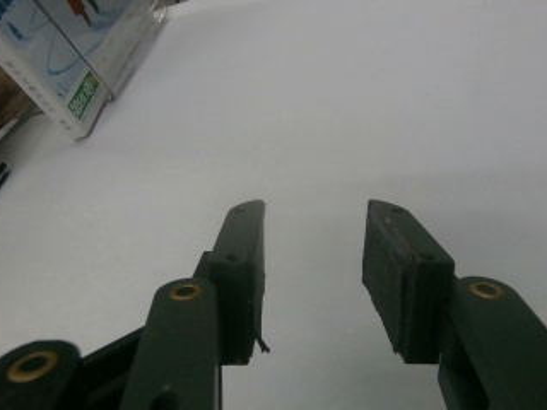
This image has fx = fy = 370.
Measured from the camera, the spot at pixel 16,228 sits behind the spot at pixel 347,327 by 120 mm.
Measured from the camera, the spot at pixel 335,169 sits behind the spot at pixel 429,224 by 36 mm.
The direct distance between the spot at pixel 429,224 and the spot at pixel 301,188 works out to 66 mm.
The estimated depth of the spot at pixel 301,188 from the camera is 194 mm.
